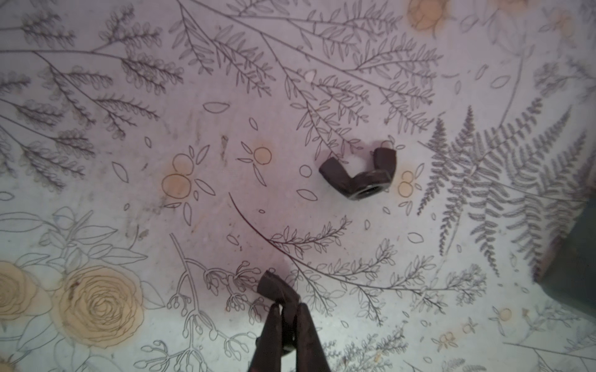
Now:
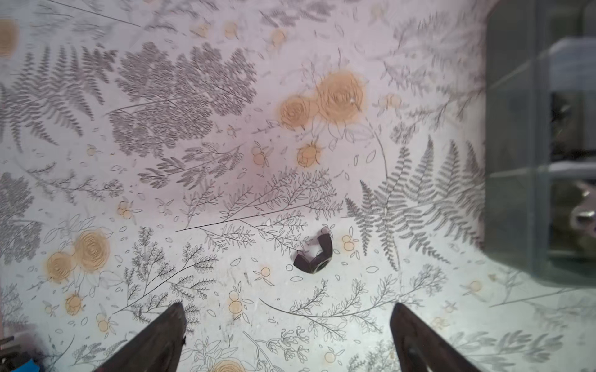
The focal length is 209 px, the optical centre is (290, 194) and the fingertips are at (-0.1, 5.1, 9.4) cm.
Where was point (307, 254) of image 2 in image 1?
[346, 166]
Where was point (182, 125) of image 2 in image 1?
out of view
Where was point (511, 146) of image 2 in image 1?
out of view
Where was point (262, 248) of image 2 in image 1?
[278, 113]
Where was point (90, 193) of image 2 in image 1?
out of view
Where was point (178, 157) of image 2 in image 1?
out of view
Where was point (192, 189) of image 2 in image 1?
out of view
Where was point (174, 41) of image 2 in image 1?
out of view
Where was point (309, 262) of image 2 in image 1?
[350, 177]
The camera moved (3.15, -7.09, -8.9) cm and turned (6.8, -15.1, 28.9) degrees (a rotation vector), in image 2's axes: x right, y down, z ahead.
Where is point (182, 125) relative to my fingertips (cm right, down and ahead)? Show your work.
Match in image 1: out of view, so can't triangulate
Depth ≈ 20.4 cm
Right of the camera ≈ -10.6 cm
Down from the camera ≈ -6.4 cm
From the fingertips = (right, down, depth) − fingertips = (-10.6, -6.4, 20.4) − (-0.1, 5.1, 9.4) = (-10.5, -11.5, 11.0) cm
Between the fingers? no
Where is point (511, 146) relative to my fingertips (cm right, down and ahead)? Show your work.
Match in image 1: out of view, so can't triangulate
Depth ≈ 14.6 cm
Right of the camera ≈ 15.5 cm
Down from the camera ≈ -3.2 cm
From the fingertips = (right, down, depth) − fingertips = (15.5, -3.2, 14.6) − (-0.1, 5.1, 9.4) = (15.6, -8.3, 5.2) cm
Between the fingers? no
